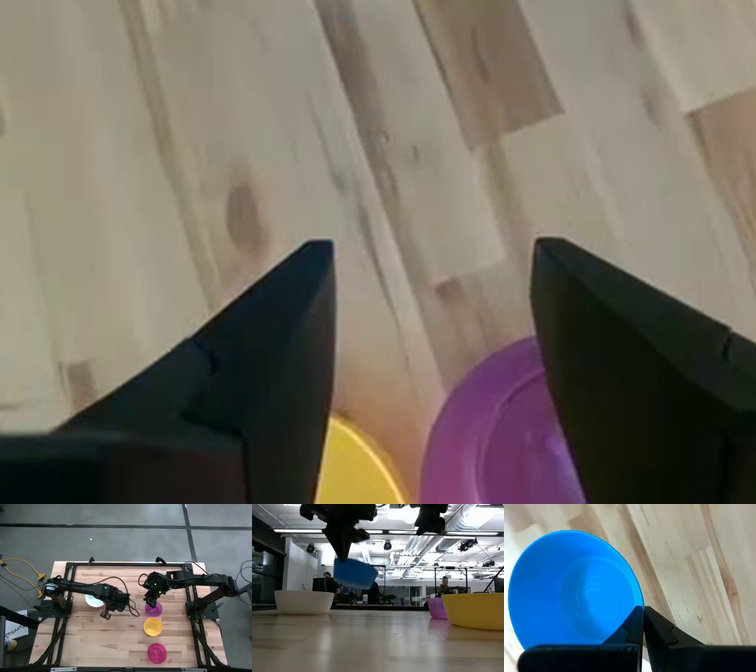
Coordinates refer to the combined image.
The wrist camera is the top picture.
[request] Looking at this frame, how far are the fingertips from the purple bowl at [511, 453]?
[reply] Approximately 9.1 inches.
